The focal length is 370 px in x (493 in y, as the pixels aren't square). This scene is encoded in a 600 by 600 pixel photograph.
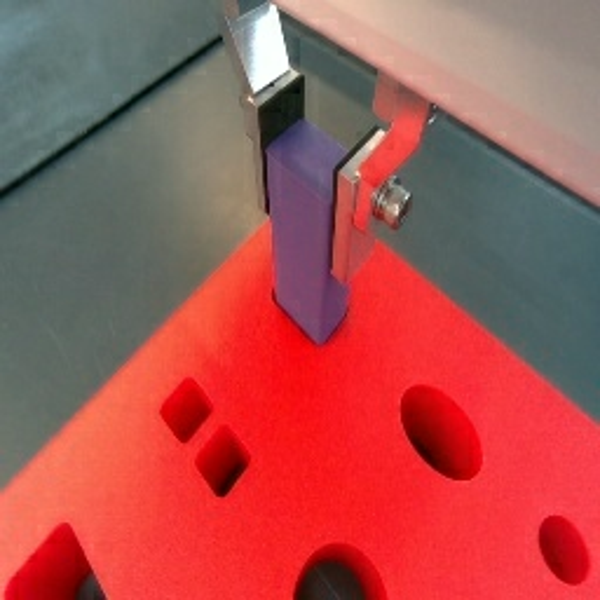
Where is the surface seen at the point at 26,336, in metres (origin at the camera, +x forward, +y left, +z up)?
(0.234, 0.172, -0.018)

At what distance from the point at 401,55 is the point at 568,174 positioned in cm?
3.5

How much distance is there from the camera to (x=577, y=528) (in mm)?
140

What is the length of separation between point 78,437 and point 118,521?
35 millimetres

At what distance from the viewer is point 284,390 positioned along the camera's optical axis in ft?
0.540

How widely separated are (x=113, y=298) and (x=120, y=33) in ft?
0.665

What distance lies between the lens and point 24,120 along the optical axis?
0.293m

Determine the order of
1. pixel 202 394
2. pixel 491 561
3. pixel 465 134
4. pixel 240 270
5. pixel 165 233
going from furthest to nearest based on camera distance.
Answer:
1. pixel 465 134
2. pixel 165 233
3. pixel 240 270
4. pixel 202 394
5. pixel 491 561

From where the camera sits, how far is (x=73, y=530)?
146 millimetres

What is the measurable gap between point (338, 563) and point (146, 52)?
0.355 meters

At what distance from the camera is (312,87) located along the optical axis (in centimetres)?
34.3

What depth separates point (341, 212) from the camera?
0.392 ft

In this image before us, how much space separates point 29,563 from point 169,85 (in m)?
0.311

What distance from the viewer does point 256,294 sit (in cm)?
18.6

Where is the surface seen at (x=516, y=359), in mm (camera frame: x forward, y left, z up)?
(170, -105, -21)

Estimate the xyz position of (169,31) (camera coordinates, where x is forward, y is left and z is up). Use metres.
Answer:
(0.352, 0.120, 0.195)

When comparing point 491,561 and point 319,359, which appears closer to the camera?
point 491,561

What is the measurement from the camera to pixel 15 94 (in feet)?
0.953

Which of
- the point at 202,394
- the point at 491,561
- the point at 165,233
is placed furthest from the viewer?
the point at 165,233

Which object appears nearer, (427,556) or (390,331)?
(427,556)

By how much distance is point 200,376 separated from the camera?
168 mm

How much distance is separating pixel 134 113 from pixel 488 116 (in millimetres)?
334

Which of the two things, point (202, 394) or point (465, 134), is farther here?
point (465, 134)
